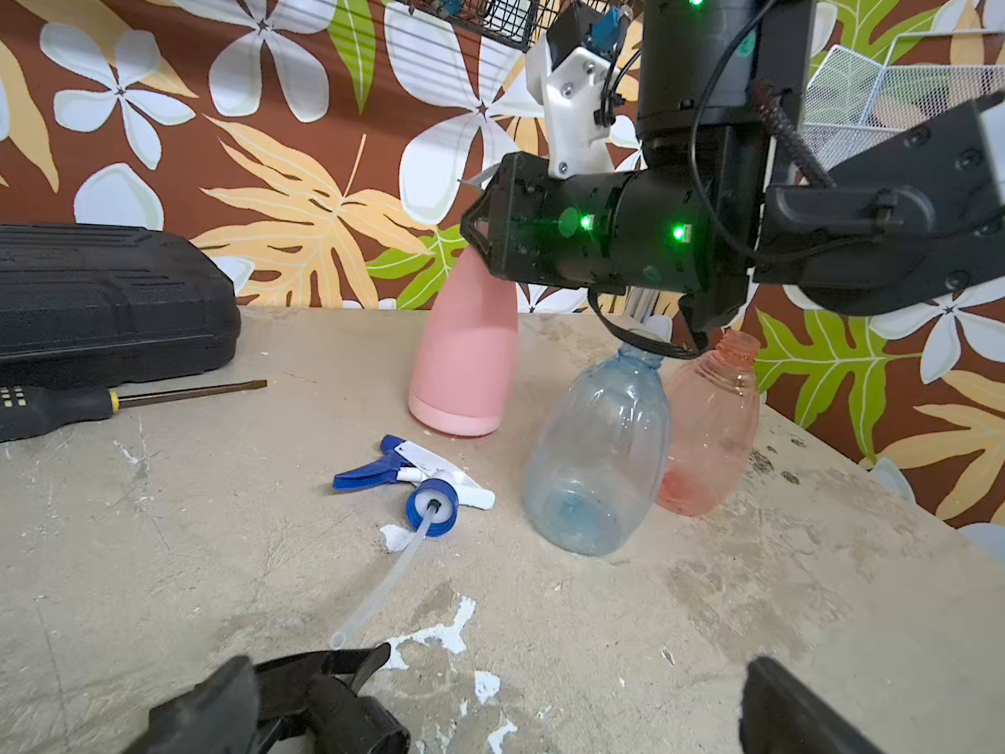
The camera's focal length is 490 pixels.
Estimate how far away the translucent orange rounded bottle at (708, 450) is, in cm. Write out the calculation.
Physical span ~ 12.9 cm
Edges: (704, 513), (716, 342)
Apparent span = sqrt((716 - 704)**2 + (513 - 342)**2) = 171 px
Distance = focal length * physical span / apparent span = 490 * 12.9 / 171 = 37.0 cm
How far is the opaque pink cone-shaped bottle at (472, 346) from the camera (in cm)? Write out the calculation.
Physical span ~ 7.6 cm
Edges: (424, 331), (518, 360)
Apparent span = sqrt((518 - 424)**2 + (360 - 331)**2) = 98 px
Distance = focal length * physical span / apparent span = 490 * 7.6 / 98 = 38.0 cm
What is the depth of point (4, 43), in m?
0.356
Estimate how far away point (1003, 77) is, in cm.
48.4
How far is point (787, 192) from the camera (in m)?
0.189
